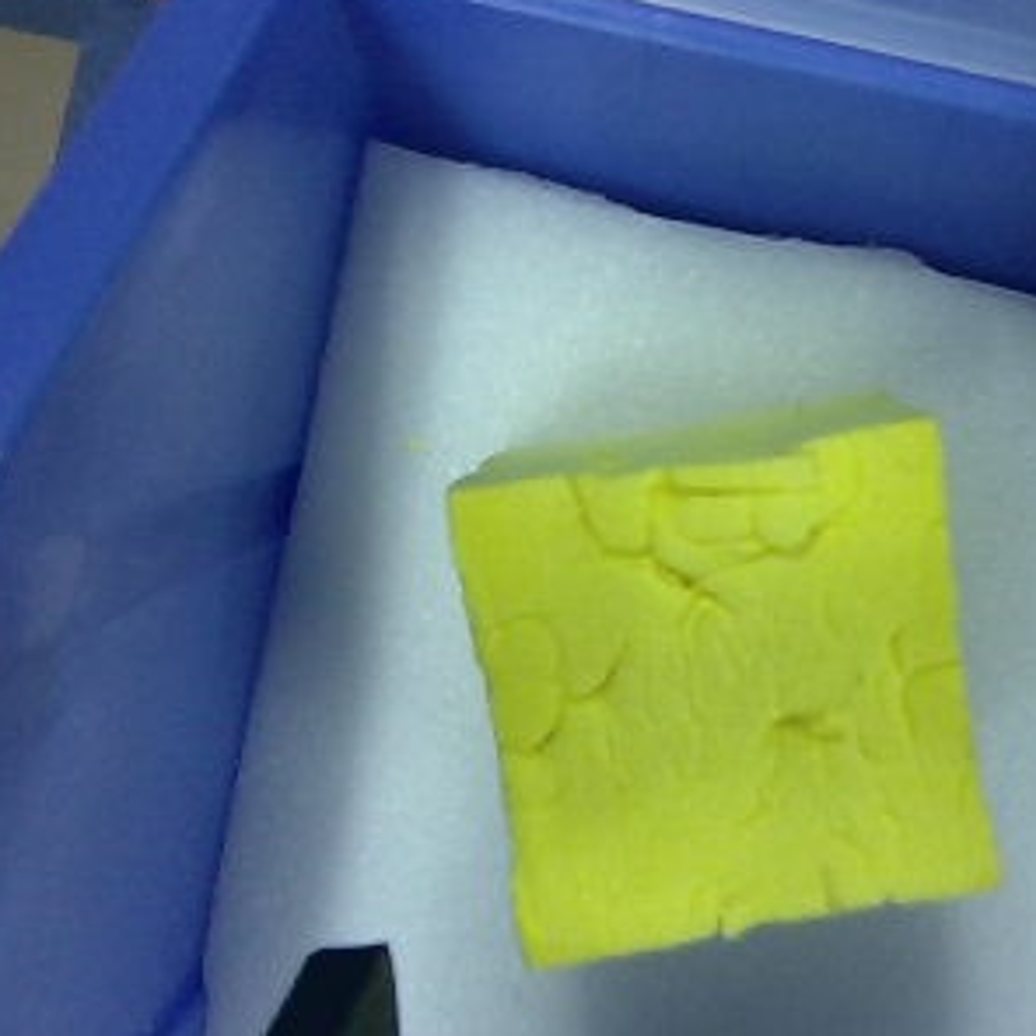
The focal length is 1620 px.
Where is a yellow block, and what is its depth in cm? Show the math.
Pixel: (712, 614)
Endpoints: (494, 715), (957, 642)
Size in pixels = sqrt((957 - 494)**2 + (715 - 642)**2) = 469 px
Actual size ~ 5.6 cm
Depth = focal length * actual size / size in pixels = 1620 * 5.6 / 469 = 19.3 cm
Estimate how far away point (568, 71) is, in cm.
22.5
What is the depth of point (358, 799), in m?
0.248
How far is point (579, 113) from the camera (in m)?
0.235
